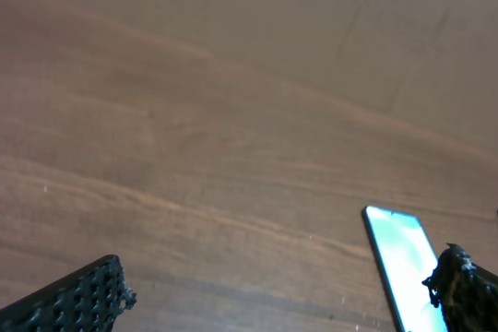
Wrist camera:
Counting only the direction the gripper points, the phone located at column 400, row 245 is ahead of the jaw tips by 0.18 meters.
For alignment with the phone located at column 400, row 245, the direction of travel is right.
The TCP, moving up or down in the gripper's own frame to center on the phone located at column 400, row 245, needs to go 0.14 meters down.
